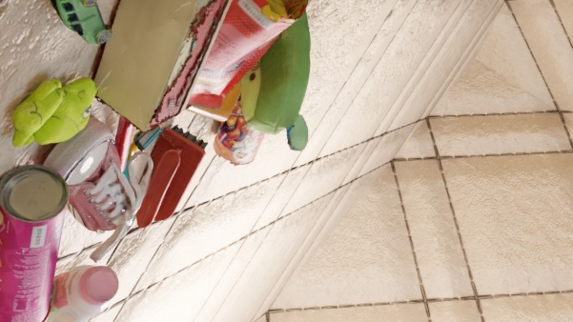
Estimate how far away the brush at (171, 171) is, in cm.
114.8
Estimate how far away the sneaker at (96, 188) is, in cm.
95.9
